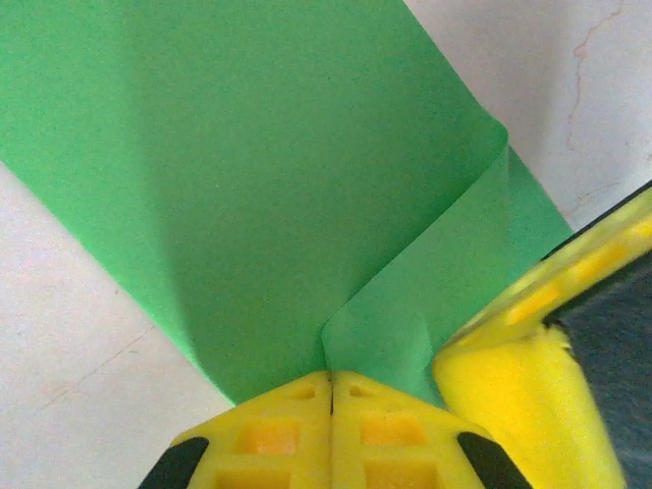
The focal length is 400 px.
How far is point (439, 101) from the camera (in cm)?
10.7
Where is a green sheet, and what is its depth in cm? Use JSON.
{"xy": [246, 155], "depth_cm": 9.4}
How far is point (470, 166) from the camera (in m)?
0.108
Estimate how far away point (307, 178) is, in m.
0.097
